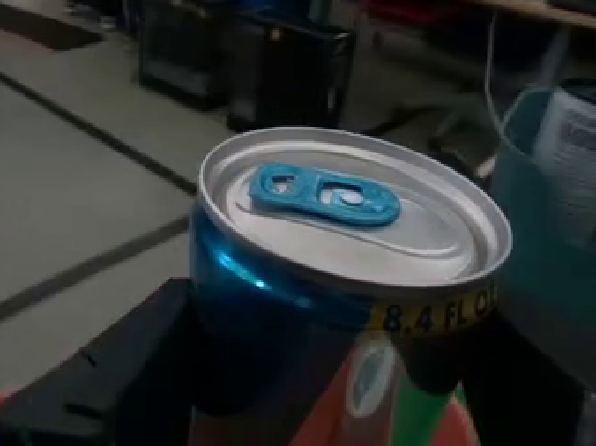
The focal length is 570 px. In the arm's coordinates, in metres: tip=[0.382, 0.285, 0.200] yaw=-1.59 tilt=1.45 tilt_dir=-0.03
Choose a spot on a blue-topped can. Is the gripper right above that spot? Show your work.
Blue-topped can: pixel (346, 263)
Going straight down, the gripper lands at: (314, 303)
Gap right in the image: about -0.001 m
Gap up in the image: about -0.020 m (measured parallel to the ground, though from here the point appears above the landing spot)
Image right, in the arm's axes = (cos(yaw), sin(yaw)) = (cos(-1.59), sin(-1.59)) = (-0.019, -1.000)
Image up, in the arm's axes = (-sin(yaw), cos(yaw)) = (1.000, -0.019)
Move = gap right * image right + gap up * image up = -0.001 * (-0.019, -1.000) + (-0.020) * (1.000, -0.019) = (-0.020, 0.001) m
Target = tip + move = (0.382, 0.285) + (-0.020, 0.001) = (0.362, 0.286) m
Length of the move = sqrt((-0.020)^2 + 0.001^2) = 0.02002 m
Lined up (within 0.02 m)? 0.02002 >= 0.02, so no
